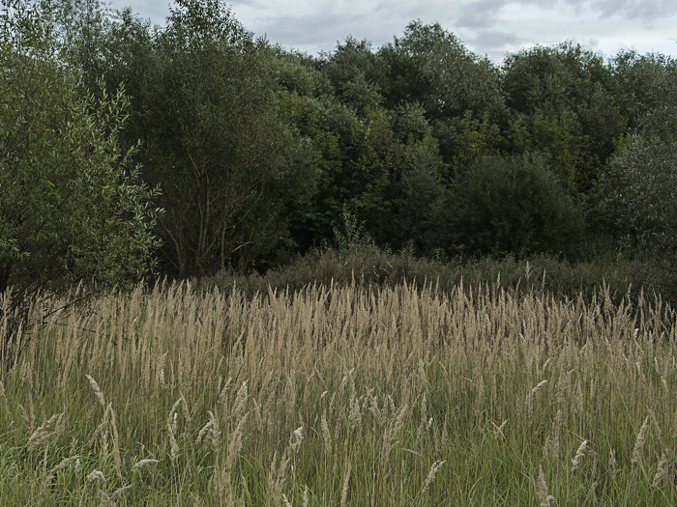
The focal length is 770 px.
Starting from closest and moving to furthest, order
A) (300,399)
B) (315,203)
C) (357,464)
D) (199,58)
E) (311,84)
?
(357,464) → (300,399) → (199,58) → (315,203) → (311,84)

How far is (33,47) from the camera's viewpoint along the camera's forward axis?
7381mm

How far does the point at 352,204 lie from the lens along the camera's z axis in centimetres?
2792

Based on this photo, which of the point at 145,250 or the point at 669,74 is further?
the point at 669,74

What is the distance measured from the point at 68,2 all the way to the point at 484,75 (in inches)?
754

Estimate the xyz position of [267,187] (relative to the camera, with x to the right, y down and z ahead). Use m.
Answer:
(-2.38, -2.18, 25.55)

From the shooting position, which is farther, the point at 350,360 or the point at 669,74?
the point at 669,74

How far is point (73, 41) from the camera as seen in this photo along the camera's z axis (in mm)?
8213

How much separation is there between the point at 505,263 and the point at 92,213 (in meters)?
9.94

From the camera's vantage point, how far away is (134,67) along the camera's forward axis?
20899 mm

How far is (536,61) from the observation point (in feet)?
131

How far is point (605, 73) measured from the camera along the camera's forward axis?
40.1 meters

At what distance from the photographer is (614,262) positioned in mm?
17828

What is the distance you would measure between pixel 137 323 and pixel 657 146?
16.9m

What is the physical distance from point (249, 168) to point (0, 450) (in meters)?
17.8

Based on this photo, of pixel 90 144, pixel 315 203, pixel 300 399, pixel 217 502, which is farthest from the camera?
pixel 315 203

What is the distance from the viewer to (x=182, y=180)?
21.0 m

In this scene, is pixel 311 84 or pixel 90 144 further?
pixel 311 84

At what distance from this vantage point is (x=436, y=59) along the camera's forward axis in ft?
121

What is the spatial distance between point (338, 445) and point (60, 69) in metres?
5.34

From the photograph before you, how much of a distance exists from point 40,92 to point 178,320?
2.54 meters

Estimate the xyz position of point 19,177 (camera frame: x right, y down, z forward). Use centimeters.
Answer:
(-285, -69, 671)

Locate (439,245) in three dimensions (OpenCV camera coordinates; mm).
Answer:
(3250, -249, 25467)
